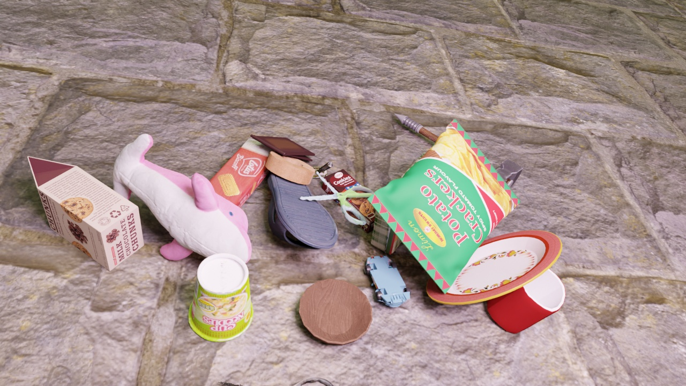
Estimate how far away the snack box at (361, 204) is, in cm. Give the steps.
Edges: (322, 173), (373, 223)
Actual span ~ 14.1 cm
Span in the image = sqrt((373 - 322)**2 + (223 - 173)**2) = 71 px
Focal length ~ 490 px
Distance from the camera = focal length * actual span / span in the image = 490 * 14.1 / 71 = 97.3 cm
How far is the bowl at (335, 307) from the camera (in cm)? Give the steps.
Edges: (298, 310), (372, 311)
Actual span ~ 11.7 cm
Span in the image = sqrt((372 - 298)**2 + (311 - 310)**2) = 74 px
Distance from the camera = focal length * actual span / span in the image = 490 * 11.7 / 74 = 77.5 cm
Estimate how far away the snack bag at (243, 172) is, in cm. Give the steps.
Edges: (267, 148), (222, 196)
Actual span ~ 12.8 cm
Span in the image = sqrt((267 - 222)**2 + (196 - 148)**2) = 66 px
Distance from the camera = focal length * actual span / span in the image = 490 * 12.8 / 66 = 95.0 cm
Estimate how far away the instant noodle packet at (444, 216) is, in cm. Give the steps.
Edges: (406, 246), (493, 166)
Actual span ~ 20.1 cm
Span in the image = sqrt((493 - 406)**2 + (246 - 166)**2) = 118 px
Distance from the camera = focal length * actual span / span in the image = 490 * 20.1 / 118 = 83.5 cm
